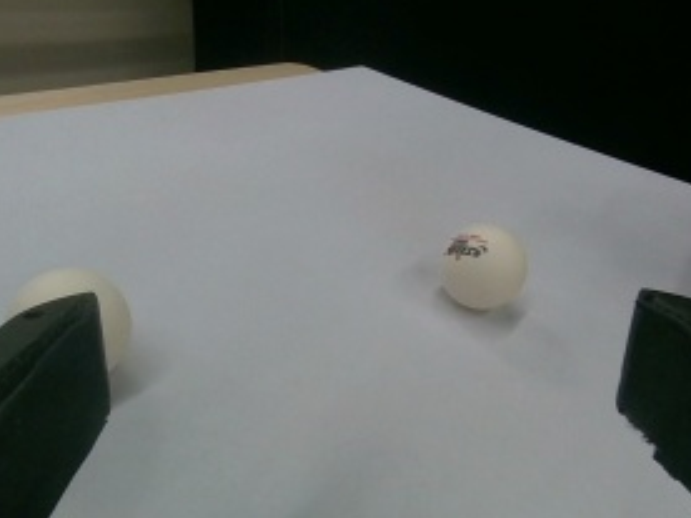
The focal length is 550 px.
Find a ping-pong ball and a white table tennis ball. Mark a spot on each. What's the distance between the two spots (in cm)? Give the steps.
Ping-pong ball: pixel (486, 266), depth ≈ 23.6 cm
White table tennis ball: pixel (71, 279), depth ≈ 18.1 cm
Difference in the image plane ≈ 15.7 cm
Depth difference = 23.6 - 18.1 = 5.5 cm
Distance = √(difference in the image plane² + depth difference²) = √(15.7² + 5.5²) = 16.6 cm
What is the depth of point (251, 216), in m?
0.30
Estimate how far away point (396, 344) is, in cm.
23.3
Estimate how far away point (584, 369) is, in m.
0.24
